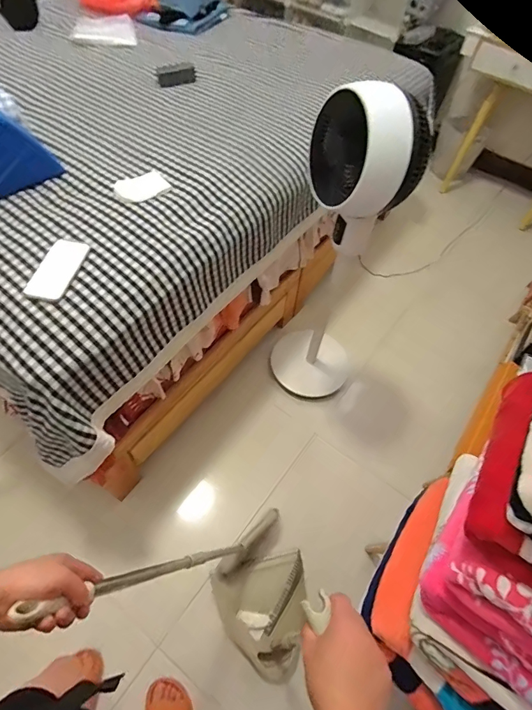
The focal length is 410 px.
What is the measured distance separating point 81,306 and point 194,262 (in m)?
0.28

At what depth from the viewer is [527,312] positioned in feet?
5.87

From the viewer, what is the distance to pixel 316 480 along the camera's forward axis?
1.41 meters

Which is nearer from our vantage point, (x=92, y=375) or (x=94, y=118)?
(x=92, y=375)

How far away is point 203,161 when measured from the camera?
115.9 cm

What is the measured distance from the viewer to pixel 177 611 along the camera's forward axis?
1.16 metres

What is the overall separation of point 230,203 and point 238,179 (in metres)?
0.09

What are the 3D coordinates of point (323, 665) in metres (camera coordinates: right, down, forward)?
(0.060, 0.322, 0.421)

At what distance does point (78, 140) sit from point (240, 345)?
0.82 meters

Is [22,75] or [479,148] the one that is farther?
[479,148]

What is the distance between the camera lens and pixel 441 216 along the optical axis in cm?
253.7

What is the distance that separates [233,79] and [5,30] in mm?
961

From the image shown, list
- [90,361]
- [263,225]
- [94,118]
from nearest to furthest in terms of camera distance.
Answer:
[90,361] → [263,225] → [94,118]

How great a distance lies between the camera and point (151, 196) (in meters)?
1.04

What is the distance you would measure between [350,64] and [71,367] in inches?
67.77

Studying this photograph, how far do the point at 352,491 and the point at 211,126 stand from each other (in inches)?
50.98

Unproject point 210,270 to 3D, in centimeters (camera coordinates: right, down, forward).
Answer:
(-14.2, -21.7, 104.1)

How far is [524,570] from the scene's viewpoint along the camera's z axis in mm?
485

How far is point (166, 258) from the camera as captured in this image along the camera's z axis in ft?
3.08

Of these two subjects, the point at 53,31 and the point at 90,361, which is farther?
the point at 53,31

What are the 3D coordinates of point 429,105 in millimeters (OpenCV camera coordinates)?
(716, -1090, 1773)

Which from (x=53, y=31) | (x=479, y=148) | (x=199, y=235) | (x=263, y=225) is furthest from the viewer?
(x=479, y=148)

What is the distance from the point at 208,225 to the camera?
1.02m
